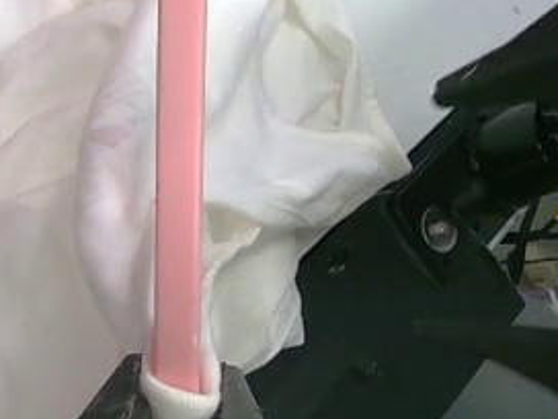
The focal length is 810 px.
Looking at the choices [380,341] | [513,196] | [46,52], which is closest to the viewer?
[46,52]

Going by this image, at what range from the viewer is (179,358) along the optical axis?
4.55 inches

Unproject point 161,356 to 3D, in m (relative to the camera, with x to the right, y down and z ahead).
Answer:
(-0.017, 0.021, 0.116)

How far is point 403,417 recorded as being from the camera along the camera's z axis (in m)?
0.481

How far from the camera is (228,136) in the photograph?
384 mm

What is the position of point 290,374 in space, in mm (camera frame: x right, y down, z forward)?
(6, 92, 445)

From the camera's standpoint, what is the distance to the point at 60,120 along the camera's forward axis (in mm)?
322

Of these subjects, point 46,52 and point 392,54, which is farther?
point 392,54

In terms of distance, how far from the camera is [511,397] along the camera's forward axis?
53.8cm

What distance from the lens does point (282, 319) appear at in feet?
1.365

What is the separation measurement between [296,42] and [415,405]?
225mm

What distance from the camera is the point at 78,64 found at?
0.343 meters

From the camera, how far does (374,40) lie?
54.6 centimetres

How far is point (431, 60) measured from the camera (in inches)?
22.53

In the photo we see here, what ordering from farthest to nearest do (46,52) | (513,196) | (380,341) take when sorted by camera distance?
(513,196)
(380,341)
(46,52)

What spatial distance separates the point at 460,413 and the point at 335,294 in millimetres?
118

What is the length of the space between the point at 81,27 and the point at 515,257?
34.8 centimetres

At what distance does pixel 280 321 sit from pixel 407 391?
0.391 ft

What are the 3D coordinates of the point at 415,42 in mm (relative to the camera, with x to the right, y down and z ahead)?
(91, -112, 567)

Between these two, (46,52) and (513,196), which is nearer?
(46,52)

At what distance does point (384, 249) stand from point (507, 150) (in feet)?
0.335

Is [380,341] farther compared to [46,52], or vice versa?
[380,341]

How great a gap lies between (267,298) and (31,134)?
147 millimetres
